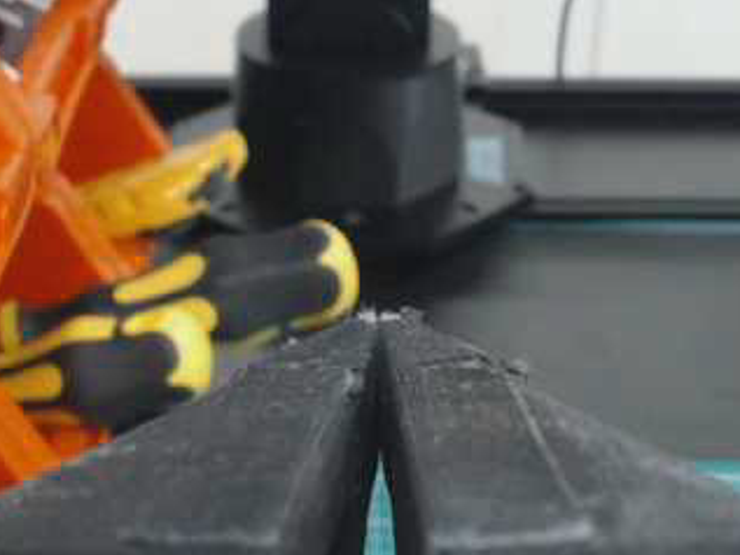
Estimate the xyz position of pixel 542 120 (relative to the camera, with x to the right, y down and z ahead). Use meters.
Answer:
(0.111, -0.101, 0.950)

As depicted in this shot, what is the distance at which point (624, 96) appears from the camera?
95.6 cm

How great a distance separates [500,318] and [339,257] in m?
0.336

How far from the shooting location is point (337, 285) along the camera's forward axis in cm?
40.3

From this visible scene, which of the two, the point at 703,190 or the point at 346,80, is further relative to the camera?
the point at 703,190

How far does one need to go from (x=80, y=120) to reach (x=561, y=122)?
0.492 m

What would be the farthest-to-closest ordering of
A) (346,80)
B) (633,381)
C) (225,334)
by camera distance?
(346,80) → (633,381) → (225,334)

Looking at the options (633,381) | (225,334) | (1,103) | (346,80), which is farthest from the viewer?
(346,80)

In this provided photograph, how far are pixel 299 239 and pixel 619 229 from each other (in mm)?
436

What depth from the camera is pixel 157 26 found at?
1.925 metres

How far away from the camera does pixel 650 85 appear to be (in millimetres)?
961

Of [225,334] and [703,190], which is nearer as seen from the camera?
[225,334]

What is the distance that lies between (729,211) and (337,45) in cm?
23.2

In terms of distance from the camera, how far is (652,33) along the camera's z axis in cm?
203.1

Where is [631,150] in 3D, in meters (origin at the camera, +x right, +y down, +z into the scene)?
(0.161, -0.079, 0.913)

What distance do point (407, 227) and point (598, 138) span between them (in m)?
0.209

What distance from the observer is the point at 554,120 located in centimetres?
95.1

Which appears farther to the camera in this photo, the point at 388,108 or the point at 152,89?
the point at 152,89

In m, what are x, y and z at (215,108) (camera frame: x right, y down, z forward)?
(-0.099, -0.109, 0.959)

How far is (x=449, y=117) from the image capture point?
0.800 meters

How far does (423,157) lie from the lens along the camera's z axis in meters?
0.788

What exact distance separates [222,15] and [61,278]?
1.528 metres

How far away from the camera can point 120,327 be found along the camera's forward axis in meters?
0.387
